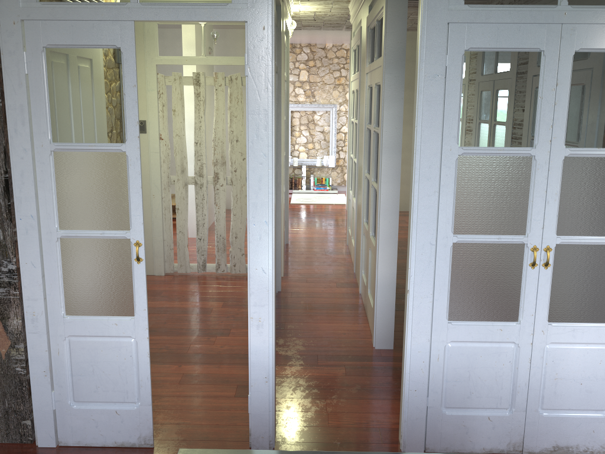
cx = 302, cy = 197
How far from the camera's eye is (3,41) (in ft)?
7.93

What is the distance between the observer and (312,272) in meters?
5.70

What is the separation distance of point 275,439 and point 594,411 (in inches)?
66.6

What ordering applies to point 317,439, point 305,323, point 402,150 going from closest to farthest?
point 317,439 → point 305,323 → point 402,150

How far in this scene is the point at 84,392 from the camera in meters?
2.75

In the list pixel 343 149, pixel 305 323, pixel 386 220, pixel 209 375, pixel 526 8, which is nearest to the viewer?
pixel 526 8

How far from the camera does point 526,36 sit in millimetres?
2388

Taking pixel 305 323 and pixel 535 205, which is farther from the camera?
pixel 305 323

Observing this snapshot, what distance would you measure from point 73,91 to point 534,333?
2.55m

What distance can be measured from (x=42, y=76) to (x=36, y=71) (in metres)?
0.04

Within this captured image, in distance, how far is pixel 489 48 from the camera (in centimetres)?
241

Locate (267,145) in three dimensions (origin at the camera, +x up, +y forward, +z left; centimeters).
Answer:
(25, 248, 16)

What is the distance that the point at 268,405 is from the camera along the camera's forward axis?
8.93ft

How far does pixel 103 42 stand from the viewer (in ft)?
7.94

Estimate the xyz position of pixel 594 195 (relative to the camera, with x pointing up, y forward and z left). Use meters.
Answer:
(0.01, 2.53, -1.41)

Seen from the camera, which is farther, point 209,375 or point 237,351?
point 237,351

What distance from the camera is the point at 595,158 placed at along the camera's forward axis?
2495 mm

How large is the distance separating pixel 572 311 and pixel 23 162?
2.80m

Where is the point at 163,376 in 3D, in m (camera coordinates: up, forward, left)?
(-1.20, 3.51, 0.93)

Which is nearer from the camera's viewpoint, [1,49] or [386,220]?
[1,49]

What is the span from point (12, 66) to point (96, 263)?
1.01m

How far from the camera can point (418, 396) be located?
2699 mm

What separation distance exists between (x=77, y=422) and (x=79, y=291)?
2.38 feet
